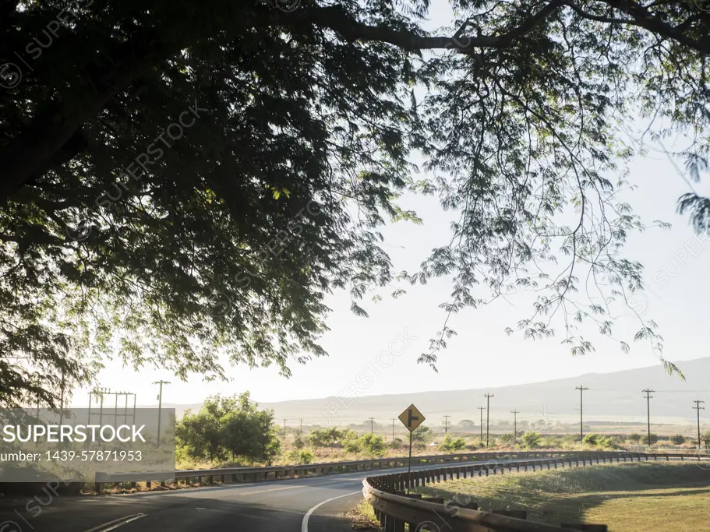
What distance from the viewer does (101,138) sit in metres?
12.8

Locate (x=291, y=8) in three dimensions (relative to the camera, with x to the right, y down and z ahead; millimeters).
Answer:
(-946, -3861, 10395)

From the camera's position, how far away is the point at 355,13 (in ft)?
39.1

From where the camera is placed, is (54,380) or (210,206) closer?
(210,206)

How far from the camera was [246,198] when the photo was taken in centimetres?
1320

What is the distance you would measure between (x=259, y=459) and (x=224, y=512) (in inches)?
1271

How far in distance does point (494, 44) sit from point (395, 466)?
159 ft

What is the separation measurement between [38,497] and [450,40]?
761 inches

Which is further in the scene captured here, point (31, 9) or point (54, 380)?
point (54, 380)

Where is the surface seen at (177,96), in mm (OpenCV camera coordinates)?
(-2710, -2591, 10567)

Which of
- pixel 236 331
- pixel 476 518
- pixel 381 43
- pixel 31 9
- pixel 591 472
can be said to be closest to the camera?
pixel 476 518

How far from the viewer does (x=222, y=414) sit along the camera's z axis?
1983 inches

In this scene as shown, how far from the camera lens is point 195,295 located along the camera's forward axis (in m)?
16.8

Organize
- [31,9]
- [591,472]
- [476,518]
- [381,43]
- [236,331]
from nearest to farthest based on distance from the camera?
[476,518]
[31,9]
[381,43]
[236,331]
[591,472]

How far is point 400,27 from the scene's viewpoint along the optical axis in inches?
465

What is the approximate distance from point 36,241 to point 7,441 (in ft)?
37.9

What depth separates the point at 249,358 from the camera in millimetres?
19136

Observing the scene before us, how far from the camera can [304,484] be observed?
115 feet

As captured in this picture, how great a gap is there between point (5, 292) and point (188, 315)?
486cm

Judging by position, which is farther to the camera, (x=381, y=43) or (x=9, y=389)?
(x=9, y=389)

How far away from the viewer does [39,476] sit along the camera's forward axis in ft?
78.6

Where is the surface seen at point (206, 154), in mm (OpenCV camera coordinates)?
(-2640, -1976, 12295)

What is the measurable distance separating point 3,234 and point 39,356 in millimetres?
4854
